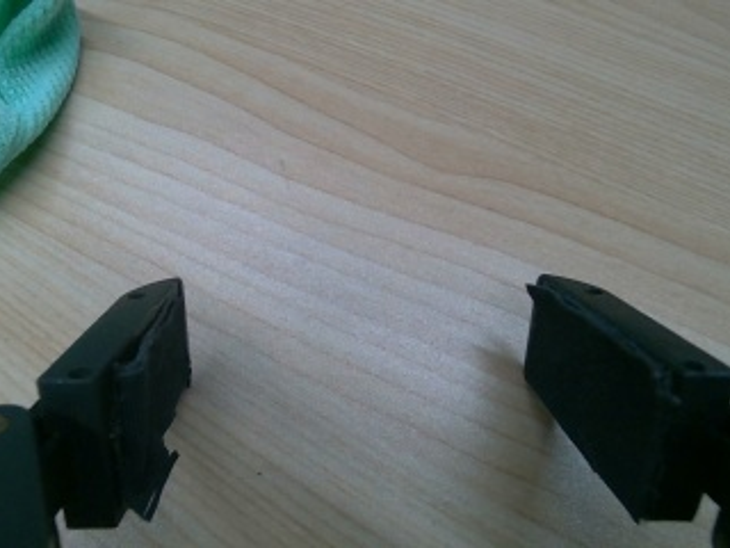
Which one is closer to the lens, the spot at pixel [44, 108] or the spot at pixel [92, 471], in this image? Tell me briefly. Closer: the spot at pixel [92, 471]
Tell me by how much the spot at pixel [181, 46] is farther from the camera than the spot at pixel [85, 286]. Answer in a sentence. Depth difference is 4.3 centimeters.
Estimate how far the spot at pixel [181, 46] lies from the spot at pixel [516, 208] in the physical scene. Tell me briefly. Roughly 11.4 centimeters.
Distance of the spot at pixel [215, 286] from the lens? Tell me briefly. Around 11.3 centimeters.
